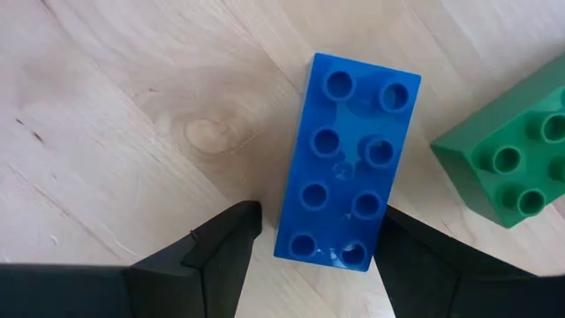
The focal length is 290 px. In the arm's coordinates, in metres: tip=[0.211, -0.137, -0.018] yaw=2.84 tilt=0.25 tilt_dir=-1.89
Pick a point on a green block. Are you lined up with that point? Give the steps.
Green block: pixel (512, 154)
Where the gripper would land: (311, 211)
Error right in the image ≈ 0.059 m
Error up in the image ≈ 0.023 m
Image right, in the arm's axes = (cos(yaw), sin(yaw)) = (cos(2.84), sin(2.84)) = (-0.955, 0.297)
Image up, in the arm's axes = (-sin(yaw), cos(yaw)) = (-0.297, -0.955)
Move = error right × image right + error up × image up = 0.059 × (-0.955, 0.297) + 0.023 × (-0.297, -0.955) = (-0.063, -0.004) m
New position = tip + move = (0.211, -0.137) + (-0.063, -0.004) = (0.148, -0.141) m
Length of the move = √((-0.063)² + (-0.004)²) = 0.063 m
Lined up (within 0.02 m)? 0.063 ≥ 0.02, so no
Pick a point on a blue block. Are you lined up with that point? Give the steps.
Blue block: pixel (346, 199)
Where the gripper would land: (311, 211)
Error right in the image ≈ 0.008 m
Error up in the image ≈ 0.011 m
Image right, in the arm's axes = (cos(yaw), sin(yaw)) = (cos(2.84), sin(2.84)) = (-0.955, 0.297)
Image up, in the arm's axes = (-sin(yaw), cos(yaw)) = (-0.297, -0.955)
Move = error right × image right + error up × image up = 0.008 × (-0.955, 0.297) + 0.011 × (-0.297, -0.955) = (-0.011, -0.008) m
New position = tip + move = (0.211, -0.137) + (-0.011, -0.008) = (0.200, -0.145) m
Length of the move = √((-0.011)² + (-0.008)²) = 0.014 m
Lined up (within 0.02 m)? 0.014 < 0.02, so yes
